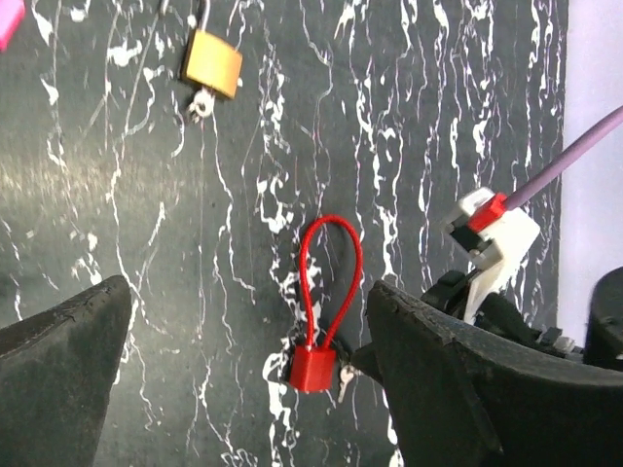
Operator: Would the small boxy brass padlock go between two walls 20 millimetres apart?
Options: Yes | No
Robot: No
